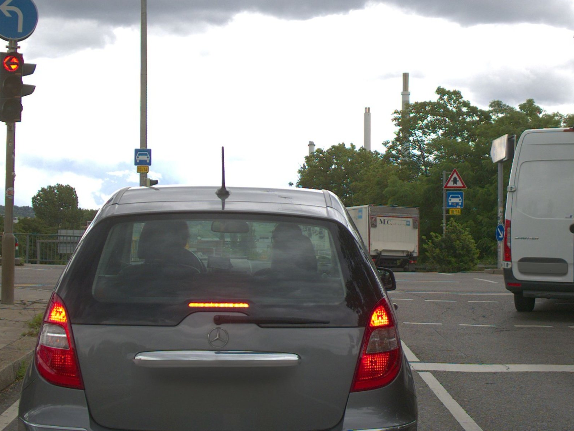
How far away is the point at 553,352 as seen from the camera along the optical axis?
12.8m

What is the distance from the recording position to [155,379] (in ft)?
16.7

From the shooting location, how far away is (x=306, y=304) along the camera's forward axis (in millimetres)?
5202

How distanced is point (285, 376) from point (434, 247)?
49.1 metres

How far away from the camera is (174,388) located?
5090 mm

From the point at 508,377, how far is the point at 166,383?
20.8 ft

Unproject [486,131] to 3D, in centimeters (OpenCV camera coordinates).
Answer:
(1153, -484, 7118)

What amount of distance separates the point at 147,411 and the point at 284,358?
607mm

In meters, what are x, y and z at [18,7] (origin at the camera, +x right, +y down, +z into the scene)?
(-3.35, -2.58, 15.33)

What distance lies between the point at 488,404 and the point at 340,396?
465 cm

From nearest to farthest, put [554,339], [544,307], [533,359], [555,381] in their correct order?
1. [555,381]
2. [533,359]
3. [554,339]
4. [544,307]

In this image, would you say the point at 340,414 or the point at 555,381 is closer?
the point at 340,414

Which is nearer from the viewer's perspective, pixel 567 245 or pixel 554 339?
pixel 554 339

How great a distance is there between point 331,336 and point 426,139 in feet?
230

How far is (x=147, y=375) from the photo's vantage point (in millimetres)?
5069

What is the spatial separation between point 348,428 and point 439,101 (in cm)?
6968

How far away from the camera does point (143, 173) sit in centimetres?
4352

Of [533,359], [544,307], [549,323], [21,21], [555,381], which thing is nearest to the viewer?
[555,381]

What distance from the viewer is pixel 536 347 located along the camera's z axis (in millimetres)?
13195

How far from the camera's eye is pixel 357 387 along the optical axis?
5106mm

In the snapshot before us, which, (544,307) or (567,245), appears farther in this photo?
(544,307)

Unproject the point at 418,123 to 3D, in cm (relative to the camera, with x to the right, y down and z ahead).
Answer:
(785, -543, 7324)

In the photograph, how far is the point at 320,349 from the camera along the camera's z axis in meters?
5.06
